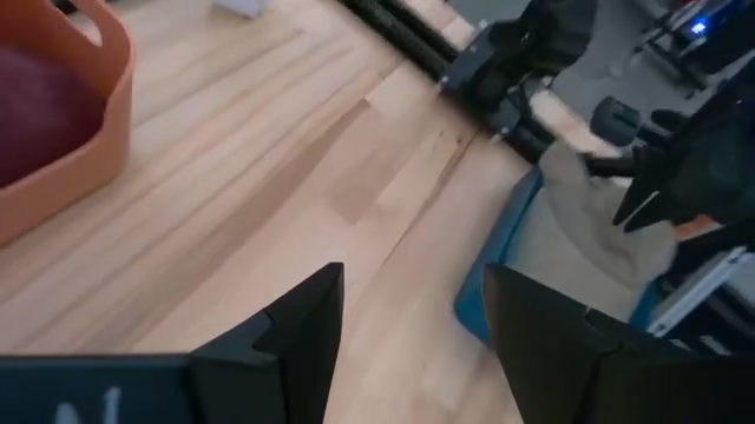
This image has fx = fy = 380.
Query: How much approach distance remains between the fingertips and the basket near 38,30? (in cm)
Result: The axial distance from the jaws to the basket is 20.4 centimetres.
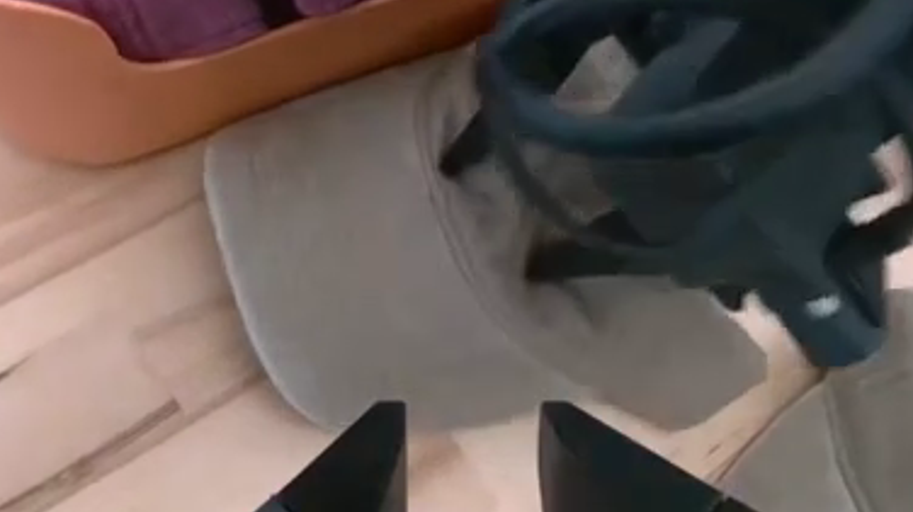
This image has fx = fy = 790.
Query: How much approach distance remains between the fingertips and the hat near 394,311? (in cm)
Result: The axial distance from the jaws to the hat near 394,311 is 14.8 centimetres.
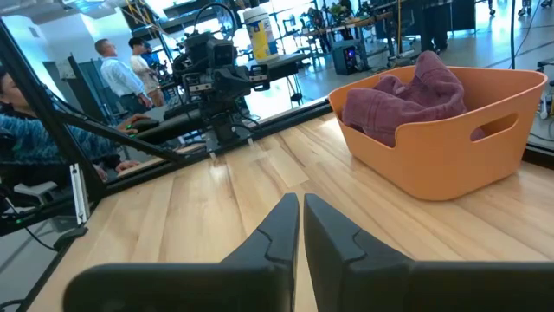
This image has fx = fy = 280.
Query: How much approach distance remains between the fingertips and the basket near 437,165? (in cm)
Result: The axial distance from the jaws to the basket is 21.8 centimetres.
